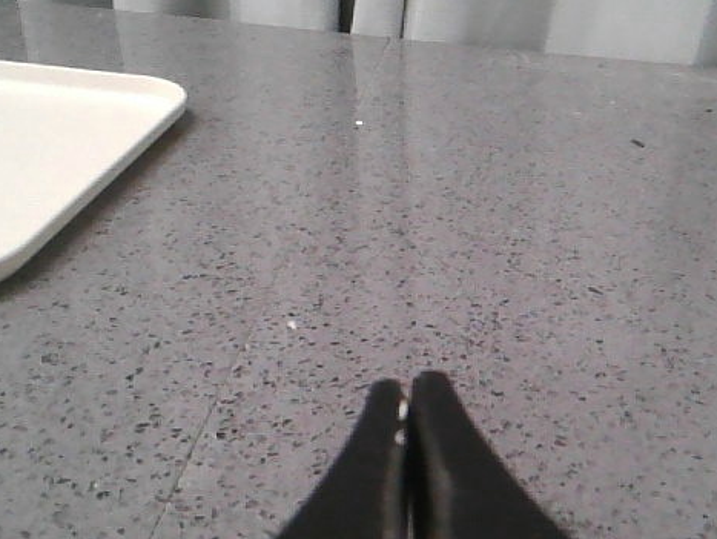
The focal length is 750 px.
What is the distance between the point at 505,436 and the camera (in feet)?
0.721

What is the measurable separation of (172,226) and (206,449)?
129 mm

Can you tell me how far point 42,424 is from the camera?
0.218 metres

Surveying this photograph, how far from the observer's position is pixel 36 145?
0.377 meters

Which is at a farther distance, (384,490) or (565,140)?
(565,140)

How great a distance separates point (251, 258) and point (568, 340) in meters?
0.124

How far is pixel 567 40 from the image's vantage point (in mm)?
620

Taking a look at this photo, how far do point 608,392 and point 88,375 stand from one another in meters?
0.160

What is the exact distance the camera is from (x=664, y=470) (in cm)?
21.1

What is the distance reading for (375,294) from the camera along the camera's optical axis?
28.0 cm

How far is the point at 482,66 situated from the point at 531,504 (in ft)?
1.637

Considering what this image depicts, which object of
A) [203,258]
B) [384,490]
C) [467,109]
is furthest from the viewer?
[467,109]

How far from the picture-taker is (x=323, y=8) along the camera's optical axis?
23.86 inches

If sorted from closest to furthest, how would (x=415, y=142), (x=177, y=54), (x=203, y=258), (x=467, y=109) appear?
1. (x=203, y=258)
2. (x=415, y=142)
3. (x=467, y=109)
4. (x=177, y=54)

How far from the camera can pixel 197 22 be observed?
60.4cm

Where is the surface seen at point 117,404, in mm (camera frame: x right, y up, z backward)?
(-69, -39, -226)

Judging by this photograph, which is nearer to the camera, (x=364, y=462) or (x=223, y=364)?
(x=364, y=462)

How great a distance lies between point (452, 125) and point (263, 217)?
158mm

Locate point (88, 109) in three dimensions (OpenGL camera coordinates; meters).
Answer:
(-0.147, 0.087, -0.420)

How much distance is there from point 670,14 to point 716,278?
0.356 m

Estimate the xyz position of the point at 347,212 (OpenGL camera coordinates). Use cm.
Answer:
(-0.5, 2.5, -33.5)

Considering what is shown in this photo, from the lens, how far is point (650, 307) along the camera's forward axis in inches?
11.00

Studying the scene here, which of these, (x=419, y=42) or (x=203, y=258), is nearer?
(x=203, y=258)
